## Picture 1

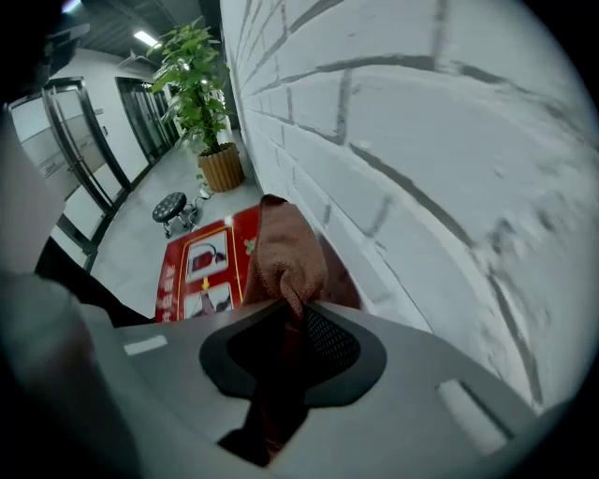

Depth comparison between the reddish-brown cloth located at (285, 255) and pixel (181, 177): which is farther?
pixel (181, 177)

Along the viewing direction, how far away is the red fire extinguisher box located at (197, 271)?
13.7 cm

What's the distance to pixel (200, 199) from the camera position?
117.2 cm

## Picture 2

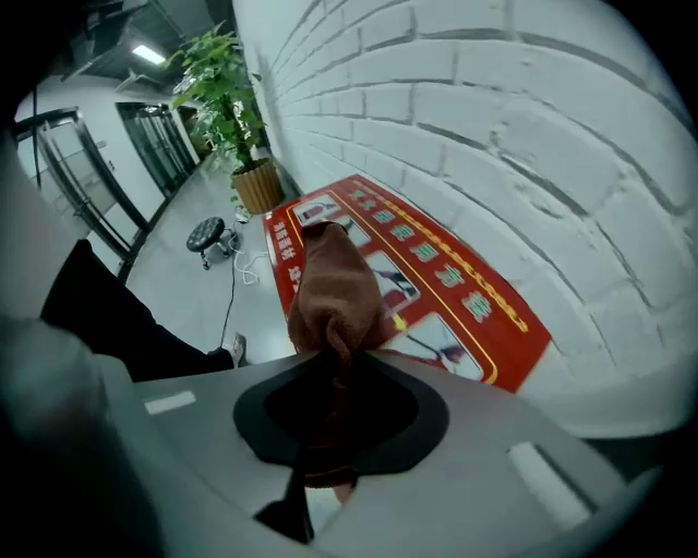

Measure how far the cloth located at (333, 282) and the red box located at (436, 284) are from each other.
8.6 cm

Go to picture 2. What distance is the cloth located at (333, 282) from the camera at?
11.8 cm

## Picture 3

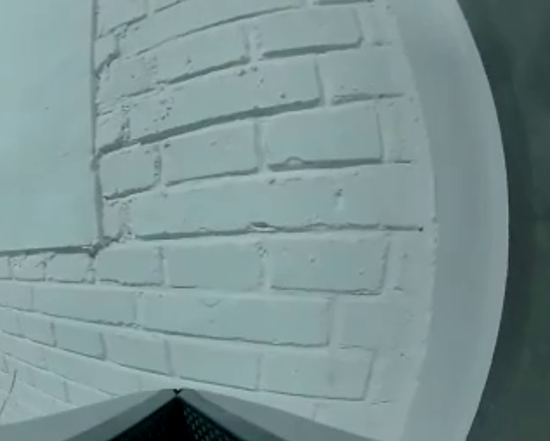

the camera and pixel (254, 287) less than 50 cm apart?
yes

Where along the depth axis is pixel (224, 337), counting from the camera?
26.2 cm

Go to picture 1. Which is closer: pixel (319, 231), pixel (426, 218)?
pixel (426, 218)

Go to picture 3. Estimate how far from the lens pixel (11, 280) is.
28.1 cm

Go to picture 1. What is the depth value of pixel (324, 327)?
7.8 cm

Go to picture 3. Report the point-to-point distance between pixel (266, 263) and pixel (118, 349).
23.1 cm

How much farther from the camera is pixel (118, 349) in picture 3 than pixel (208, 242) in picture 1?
11.0 cm

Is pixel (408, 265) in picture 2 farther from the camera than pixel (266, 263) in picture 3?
no

